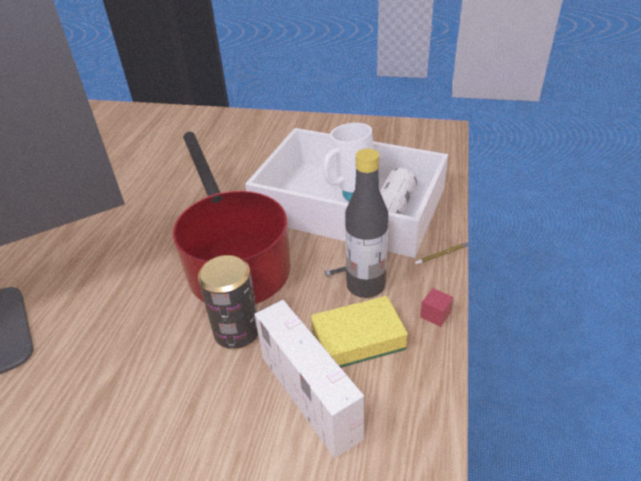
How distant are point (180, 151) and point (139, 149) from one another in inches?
3.69

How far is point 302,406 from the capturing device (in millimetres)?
655

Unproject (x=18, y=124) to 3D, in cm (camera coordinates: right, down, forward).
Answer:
(-36.0, -13.8, 64.6)

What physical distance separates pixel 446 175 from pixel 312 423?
579 mm

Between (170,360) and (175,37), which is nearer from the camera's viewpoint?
(170,360)

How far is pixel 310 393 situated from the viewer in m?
0.60

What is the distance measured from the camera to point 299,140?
106.2 centimetres

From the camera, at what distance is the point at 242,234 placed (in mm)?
924

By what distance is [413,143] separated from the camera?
1.14 meters

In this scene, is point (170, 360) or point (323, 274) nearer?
point (170, 360)

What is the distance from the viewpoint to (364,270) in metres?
0.77

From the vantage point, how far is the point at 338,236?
2.983 ft

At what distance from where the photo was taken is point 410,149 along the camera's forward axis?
97.8 cm

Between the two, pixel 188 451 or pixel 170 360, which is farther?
pixel 170 360

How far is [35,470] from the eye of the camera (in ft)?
2.07

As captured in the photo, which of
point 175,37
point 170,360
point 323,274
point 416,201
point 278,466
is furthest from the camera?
point 175,37

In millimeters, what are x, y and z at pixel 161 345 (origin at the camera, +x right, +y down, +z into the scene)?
(-223, 148, 760)

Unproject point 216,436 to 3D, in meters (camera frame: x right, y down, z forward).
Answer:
(-0.125, 0.235, 0.652)

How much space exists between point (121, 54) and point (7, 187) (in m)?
1.47

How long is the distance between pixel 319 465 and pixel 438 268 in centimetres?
36.7

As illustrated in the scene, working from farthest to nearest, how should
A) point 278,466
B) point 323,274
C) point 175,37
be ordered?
point 175,37
point 323,274
point 278,466

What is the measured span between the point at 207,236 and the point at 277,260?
0.547 ft

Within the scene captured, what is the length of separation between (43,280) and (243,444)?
1.500 ft
